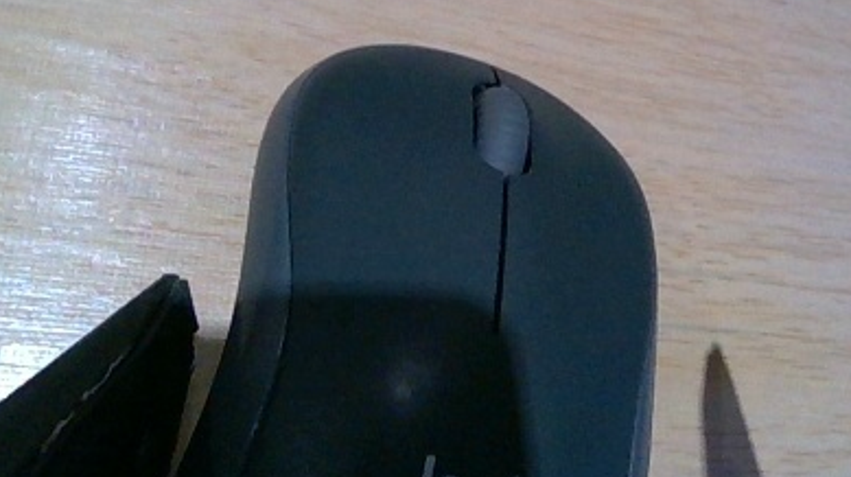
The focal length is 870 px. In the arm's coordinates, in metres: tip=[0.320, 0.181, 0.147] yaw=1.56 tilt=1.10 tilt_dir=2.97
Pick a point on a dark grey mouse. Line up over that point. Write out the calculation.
Dark grey mouse: at (427, 327)
Going straight down, the gripper lands at: (536, 310)
Gap right in the picture ≈ -0.013 m
Gap up in the picture ≈ -0.005 m
Picture right, in the arm's axes = (cos(yaw), sin(yaw)) = (cos(1.56), sin(1.56)) = (0.011, 1.000)
Picture up, in the arm's axes = (-sin(yaw), cos(yaw)) = (-1.000, 0.011)
Move = gap right × picture right + gap up × picture up = -0.013 × (0.011, 1.000) + (-0.005) × (-1.000, 0.011) = (0.005, -0.013) m
Target = tip + move = (0.320, 0.181) + (0.005, -0.013) = (0.325, 0.168) m
Distance to move = √(0.005² + (-0.013)²) = 0.014 m
Lined up already (within 0.02 m)? 0.014 < 0.02, so yes
